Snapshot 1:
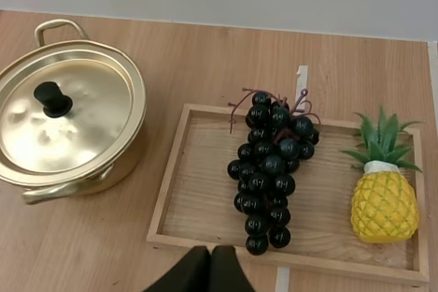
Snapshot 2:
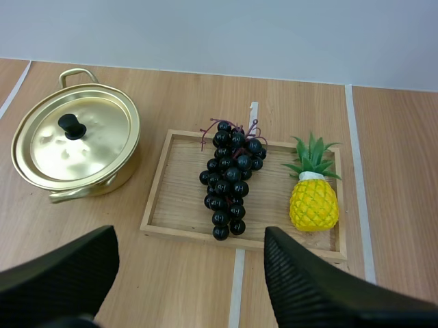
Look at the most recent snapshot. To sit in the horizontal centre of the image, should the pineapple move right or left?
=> Left.
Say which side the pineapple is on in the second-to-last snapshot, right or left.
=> Right.
